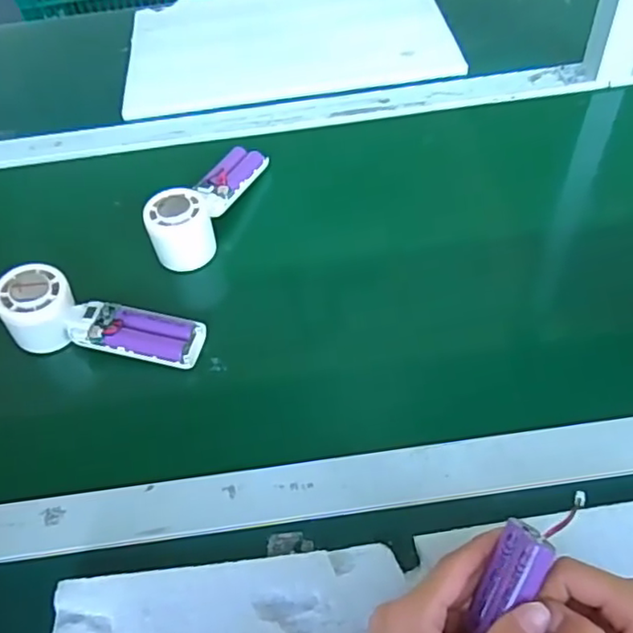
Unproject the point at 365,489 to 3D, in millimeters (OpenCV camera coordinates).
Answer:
(34, 119, 427)

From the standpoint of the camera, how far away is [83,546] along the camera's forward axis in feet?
1.345

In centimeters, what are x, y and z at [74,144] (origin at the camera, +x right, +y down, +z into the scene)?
(-27.4, -19.5, 70.1)

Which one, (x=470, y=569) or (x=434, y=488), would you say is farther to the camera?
(x=434, y=488)

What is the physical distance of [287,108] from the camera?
711 mm

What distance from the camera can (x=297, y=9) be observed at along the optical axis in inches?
35.19

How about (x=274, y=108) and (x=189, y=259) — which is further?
(x=274, y=108)

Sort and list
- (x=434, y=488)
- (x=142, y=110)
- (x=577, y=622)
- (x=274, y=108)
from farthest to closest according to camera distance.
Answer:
(x=142, y=110) → (x=274, y=108) → (x=434, y=488) → (x=577, y=622)

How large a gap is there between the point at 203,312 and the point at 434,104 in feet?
1.154

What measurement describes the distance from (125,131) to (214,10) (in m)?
0.302

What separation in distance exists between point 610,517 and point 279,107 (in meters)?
0.538

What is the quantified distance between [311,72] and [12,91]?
417mm

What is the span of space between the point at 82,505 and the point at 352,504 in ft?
0.626

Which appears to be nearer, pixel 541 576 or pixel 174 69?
pixel 541 576

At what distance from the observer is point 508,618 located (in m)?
0.303

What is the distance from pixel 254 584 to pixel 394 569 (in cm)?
8.7

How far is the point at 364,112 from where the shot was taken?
70.3 centimetres

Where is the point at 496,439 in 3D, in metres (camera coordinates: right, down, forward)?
(0.128, 0.087, 0.439)

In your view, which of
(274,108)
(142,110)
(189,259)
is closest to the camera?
(189,259)

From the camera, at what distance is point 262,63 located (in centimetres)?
92.0

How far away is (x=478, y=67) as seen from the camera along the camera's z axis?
721 mm

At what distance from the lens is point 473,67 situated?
28.39 inches

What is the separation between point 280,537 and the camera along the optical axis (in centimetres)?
41.1
